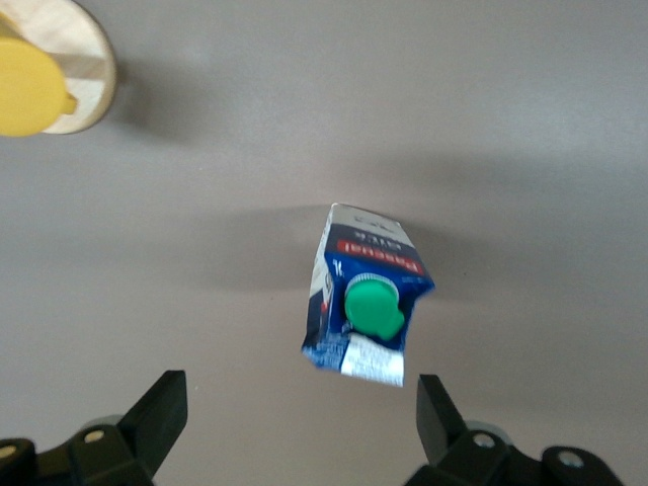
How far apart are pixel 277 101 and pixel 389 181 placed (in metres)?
0.139

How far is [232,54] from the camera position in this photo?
1.253 ft

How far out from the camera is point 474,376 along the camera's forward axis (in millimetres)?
463

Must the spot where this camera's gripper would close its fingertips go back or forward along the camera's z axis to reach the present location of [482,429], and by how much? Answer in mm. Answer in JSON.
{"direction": "back", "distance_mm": 54}

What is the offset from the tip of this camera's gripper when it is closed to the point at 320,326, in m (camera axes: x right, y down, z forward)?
(0.006, -0.012, 0.086)

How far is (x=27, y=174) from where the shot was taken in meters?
0.421

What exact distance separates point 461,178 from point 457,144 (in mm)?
35

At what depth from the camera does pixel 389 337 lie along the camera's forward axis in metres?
0.234

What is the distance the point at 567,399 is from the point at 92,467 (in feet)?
1.727

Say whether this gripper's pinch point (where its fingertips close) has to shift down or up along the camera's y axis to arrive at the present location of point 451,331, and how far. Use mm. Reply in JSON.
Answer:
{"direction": "down", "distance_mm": 34}

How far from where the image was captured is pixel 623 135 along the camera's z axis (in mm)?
387

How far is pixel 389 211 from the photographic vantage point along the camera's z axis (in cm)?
41.6

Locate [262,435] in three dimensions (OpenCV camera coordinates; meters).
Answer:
(-0.082, 0.241, 0.498)

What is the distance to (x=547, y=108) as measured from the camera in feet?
1.258

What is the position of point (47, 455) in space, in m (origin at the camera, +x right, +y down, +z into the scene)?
(-0.075, 0.056, 0.104)

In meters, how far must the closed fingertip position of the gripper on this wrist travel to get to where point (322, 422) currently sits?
0.361

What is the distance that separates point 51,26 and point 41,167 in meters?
0.141

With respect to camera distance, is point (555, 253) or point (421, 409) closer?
point (421, 409)

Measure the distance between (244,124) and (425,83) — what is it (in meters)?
0.185

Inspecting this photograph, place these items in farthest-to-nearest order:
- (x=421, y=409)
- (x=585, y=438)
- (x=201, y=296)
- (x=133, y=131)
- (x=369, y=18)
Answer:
1. (x=585, y=438)
2. (x=201, y=296)
3. (x=133, y=131)
4. (x=369, y=18)
5. (x=421, y=409)

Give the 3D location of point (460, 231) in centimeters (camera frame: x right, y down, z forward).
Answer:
(14.2, -1.7, 41.9)

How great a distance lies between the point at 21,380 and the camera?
0.490 meters

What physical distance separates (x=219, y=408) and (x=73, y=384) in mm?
186

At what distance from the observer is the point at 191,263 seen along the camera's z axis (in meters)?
0.440

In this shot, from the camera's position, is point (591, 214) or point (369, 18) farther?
point (591, 214)

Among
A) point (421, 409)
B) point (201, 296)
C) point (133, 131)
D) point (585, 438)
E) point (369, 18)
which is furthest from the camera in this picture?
point (585, 438)

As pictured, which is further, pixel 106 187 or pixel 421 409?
pixel 106 187
